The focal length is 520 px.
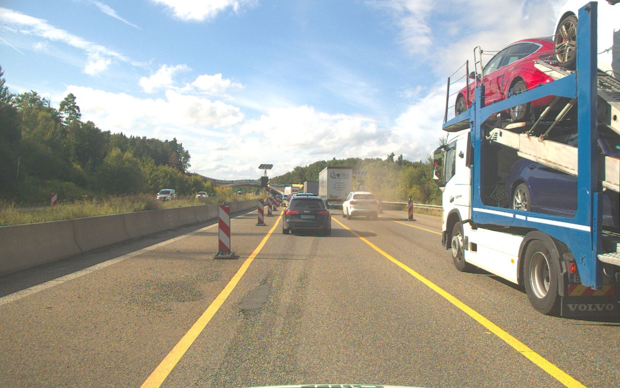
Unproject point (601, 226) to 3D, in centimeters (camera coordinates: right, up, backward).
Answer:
(309, -37, -563)

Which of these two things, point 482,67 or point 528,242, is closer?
point 528,242

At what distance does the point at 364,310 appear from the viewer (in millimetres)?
6953

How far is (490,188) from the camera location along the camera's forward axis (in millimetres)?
8923

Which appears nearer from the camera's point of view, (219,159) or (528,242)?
(528,242)

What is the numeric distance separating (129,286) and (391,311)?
4.33 metres

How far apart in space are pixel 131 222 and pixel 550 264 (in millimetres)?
13235

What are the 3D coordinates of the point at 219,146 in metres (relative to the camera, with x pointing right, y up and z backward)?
(-2.29, 1.01, -12.50)

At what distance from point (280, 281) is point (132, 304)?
2.83 meters

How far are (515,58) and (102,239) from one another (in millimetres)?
10974

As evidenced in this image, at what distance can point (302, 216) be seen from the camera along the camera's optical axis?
1903 cm

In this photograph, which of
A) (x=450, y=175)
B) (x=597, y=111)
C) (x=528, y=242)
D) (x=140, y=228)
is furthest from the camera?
(x=140, y=228)

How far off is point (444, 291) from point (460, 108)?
4.49 metres

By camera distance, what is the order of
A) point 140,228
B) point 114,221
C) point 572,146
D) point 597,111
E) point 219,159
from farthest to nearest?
point 140,228 > point 114,221 > point 219,159 > point 572,146 > point 597,111

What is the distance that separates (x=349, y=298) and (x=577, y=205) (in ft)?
10.8

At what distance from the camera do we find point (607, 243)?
5.54 meters

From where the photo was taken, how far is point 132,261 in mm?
11555

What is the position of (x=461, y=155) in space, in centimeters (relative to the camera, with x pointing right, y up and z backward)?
(292, 67, -1035)

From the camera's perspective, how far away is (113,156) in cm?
7877

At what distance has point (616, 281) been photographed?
217 inches

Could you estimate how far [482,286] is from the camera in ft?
29.2

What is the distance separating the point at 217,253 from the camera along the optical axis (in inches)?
487
